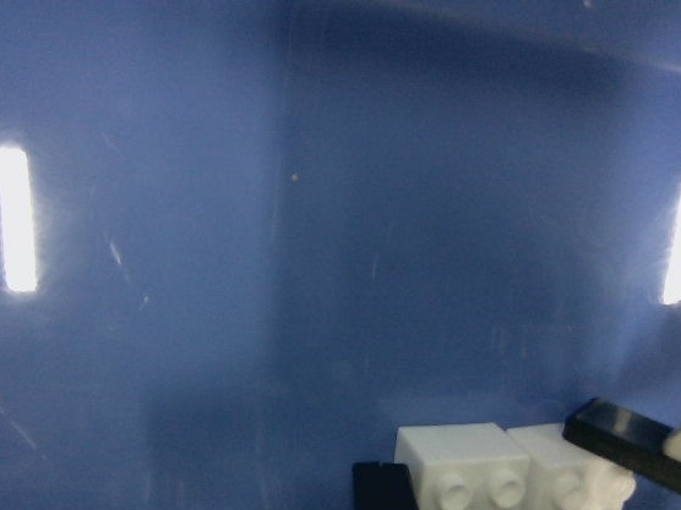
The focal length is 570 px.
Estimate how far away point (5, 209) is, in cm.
12.7
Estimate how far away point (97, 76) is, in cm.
12.4
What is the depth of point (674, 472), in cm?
14.5
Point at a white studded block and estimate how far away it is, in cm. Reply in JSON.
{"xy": [469, 470], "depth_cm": 15.1}
